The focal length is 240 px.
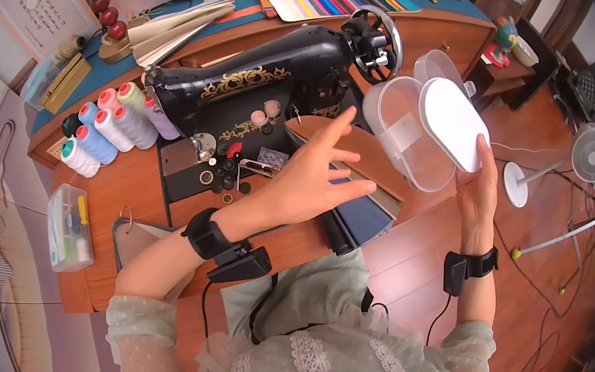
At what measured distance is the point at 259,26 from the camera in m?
0.389

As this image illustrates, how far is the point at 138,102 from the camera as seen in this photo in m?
0.349

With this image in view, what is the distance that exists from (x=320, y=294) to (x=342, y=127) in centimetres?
39.7

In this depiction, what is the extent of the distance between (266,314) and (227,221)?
36.3cm

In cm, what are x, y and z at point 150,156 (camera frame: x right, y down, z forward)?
(-28.8, -6.0, 40.5)

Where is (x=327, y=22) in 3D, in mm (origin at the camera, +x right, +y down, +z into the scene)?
(65, -319, 386)

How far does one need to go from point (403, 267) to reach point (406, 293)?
154 mm

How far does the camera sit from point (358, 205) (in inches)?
12.80

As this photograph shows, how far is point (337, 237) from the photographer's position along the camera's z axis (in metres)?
0.325

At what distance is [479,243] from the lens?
9.77 inches

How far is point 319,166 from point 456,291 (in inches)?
10.83

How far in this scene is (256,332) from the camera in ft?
1.379

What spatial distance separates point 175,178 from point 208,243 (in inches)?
9.78

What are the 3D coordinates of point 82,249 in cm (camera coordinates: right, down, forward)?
(-41.3, 12.7, 31.0)

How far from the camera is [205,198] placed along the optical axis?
388 mm

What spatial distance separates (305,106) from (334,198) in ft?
0.716

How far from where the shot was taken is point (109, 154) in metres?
0.375

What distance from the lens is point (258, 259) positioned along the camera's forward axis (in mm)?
234
